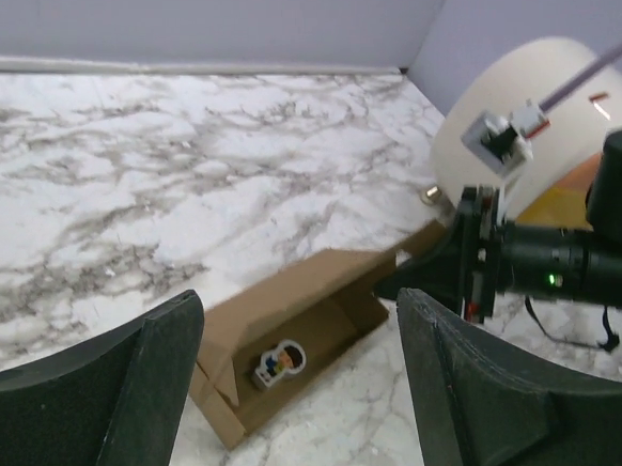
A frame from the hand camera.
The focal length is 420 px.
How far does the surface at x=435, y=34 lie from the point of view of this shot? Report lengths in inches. Somewhere near 33.4 in.
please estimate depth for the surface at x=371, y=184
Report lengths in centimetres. It's 60.2 cm away.
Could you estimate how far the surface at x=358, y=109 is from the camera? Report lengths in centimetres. Estimated at 72.1 cm.
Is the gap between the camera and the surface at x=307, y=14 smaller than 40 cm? no
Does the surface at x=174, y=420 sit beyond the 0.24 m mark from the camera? no
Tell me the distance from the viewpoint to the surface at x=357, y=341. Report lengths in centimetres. The camera is 42.9 cm from the surface at x=357, y=341.
